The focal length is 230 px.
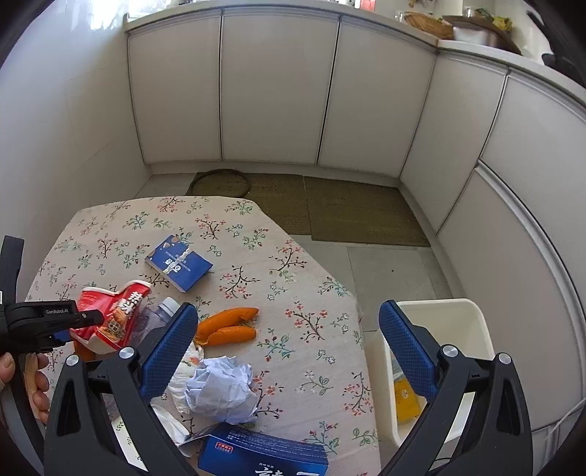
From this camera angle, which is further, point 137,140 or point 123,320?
point 137,140

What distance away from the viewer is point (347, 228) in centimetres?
80.3

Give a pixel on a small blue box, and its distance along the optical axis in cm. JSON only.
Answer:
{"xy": [180, 266], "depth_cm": 28.4}

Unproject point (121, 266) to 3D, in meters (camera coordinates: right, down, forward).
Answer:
(-0.267, 0.038, 0.286)

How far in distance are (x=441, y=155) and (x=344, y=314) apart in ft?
2.369

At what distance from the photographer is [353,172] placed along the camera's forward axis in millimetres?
975

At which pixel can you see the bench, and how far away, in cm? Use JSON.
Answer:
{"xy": [311, 278], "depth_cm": 33.2}

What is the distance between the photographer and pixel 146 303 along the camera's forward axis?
0.262 metres

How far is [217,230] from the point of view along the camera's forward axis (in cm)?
36.1

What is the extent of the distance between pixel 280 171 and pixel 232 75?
0.478m

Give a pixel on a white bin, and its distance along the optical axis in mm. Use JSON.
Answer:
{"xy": [473, 322], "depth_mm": 291}

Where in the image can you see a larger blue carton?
[264, 454]

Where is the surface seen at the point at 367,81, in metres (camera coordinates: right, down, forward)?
(0.294, -0.602, 0.646)

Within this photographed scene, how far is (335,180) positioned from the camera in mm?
1015

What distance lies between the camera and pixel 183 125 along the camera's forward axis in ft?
2.515

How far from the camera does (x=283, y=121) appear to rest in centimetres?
78.5

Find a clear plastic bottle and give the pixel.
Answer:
[165,311]

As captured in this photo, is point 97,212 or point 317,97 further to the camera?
point 317,97

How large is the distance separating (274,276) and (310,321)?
0.086 meters

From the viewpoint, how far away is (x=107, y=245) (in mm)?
306

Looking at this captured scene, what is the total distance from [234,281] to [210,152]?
762 millimetres

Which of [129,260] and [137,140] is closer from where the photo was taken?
[129,260]
